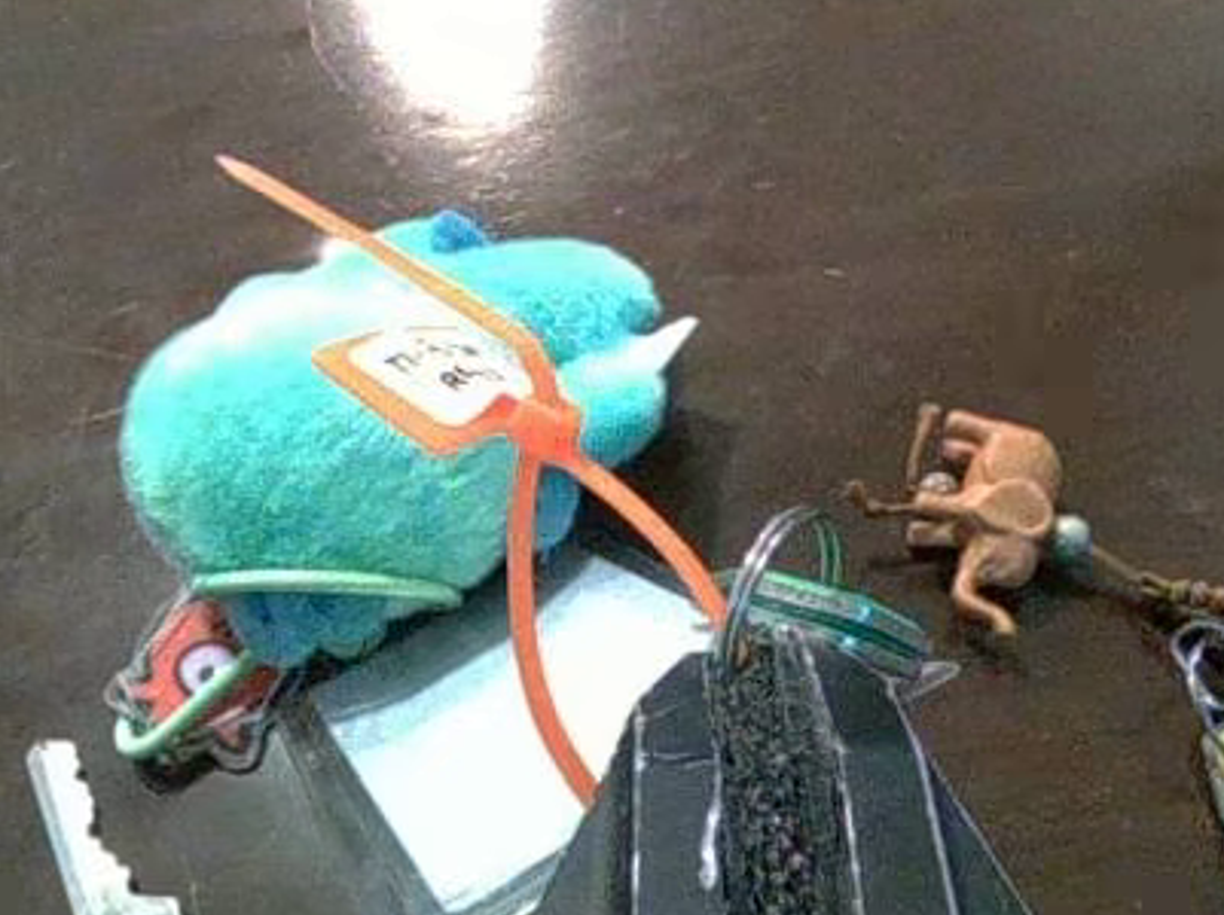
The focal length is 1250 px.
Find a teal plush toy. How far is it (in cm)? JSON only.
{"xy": [294, 510], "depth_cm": 18.4}
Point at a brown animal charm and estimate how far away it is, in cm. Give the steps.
Location: (987, 501)
Edges: (943, 547), (1045, 437)
Size in the image = sqrt((1045 - 943)**2 + (547 - 437)**2) = 150 px
Physical size ~ 2.4 cm
Depth = focal length * physical size / size in the image = 1250 * 2.4 / 150 = 20.0 cm
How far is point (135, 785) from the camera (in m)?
0.201
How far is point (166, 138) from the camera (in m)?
0.289
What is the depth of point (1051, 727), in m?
0.193
